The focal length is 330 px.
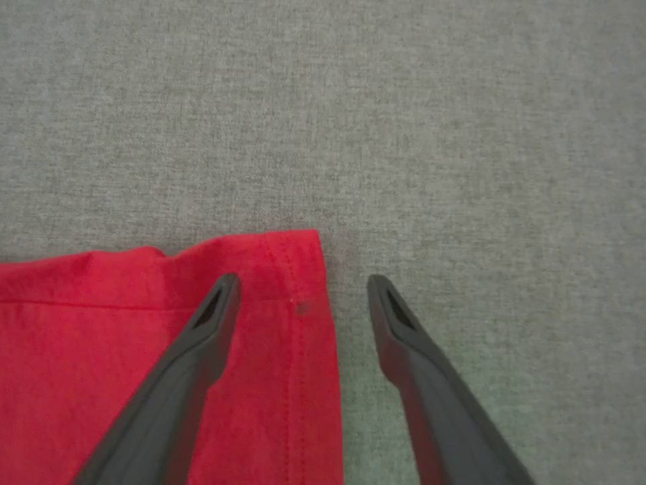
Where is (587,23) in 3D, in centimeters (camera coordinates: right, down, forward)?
(12.5, -10.3, 15.6)

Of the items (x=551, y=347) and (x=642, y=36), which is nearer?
(x=551, y=347)

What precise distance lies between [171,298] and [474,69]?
6.01 inches

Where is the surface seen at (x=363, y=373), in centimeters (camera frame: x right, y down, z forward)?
(1.4, 4.5, 11.4)

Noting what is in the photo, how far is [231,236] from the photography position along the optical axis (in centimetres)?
11.3

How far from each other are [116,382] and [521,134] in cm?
17.6

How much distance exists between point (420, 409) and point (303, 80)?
0.405 ft

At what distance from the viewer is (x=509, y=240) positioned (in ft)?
0.417

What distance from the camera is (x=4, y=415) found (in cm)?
9.7

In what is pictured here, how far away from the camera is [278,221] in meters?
0.121

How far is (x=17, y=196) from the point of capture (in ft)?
0.381

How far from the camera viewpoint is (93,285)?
10.7cm

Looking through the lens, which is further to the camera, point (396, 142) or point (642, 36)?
point (642, 36)

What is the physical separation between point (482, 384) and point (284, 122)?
0.119 meters

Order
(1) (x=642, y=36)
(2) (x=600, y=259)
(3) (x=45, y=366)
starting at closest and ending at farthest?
(3) (x=45, y=366) < (2) (x=600, y=259) < (1) (x=642, y=36)

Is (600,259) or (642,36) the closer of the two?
(600,259)

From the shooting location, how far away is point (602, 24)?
15.7 centimetres

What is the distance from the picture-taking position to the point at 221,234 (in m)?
0.118

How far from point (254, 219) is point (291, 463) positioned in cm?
8.2

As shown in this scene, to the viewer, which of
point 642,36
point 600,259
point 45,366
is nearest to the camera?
point 45,366

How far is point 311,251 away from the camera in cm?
11.6

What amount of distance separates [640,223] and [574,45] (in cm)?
8.5

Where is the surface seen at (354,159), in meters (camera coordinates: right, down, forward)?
(0.012, -0.032, 0.129)
